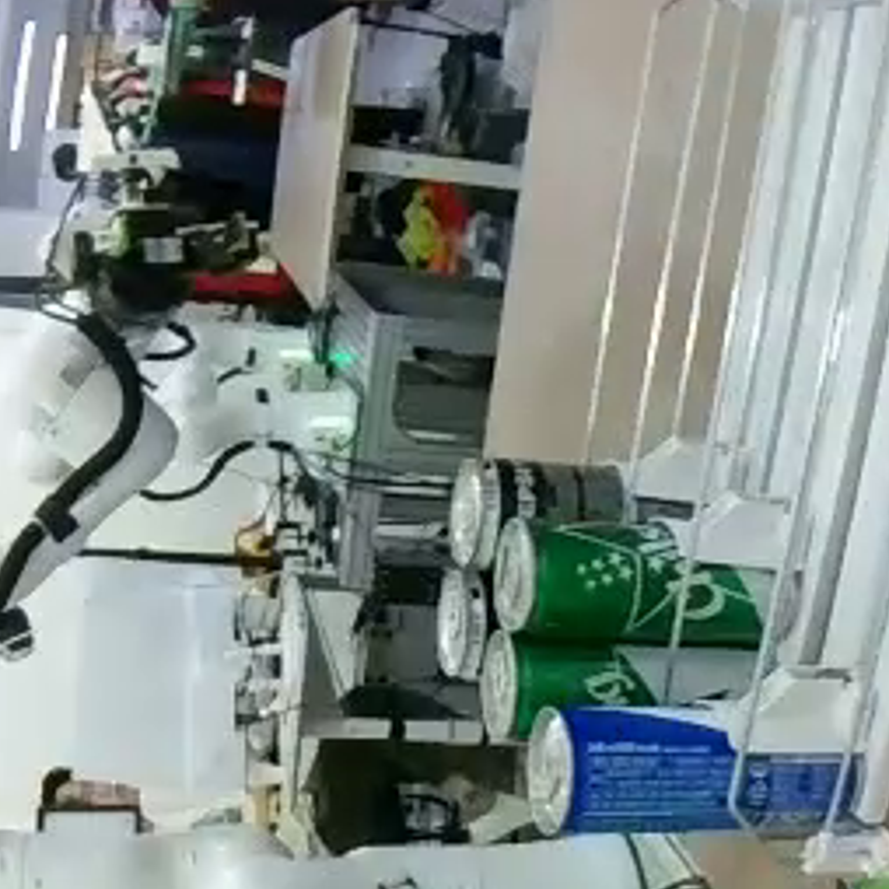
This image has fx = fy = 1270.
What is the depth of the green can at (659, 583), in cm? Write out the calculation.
True size ≈ 13.0 cm
Endpoints: (494, 576), (774, 588)
Size in pixels = sqrt((774 - 494)^2 + (588 - 576)^2) = 280 px
Depth = focal length * true size / size in pixels = 1270 * 13.0 / 280 = 59.0 cm
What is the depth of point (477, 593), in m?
0.62
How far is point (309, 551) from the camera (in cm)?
299.9
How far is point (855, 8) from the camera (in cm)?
54.1
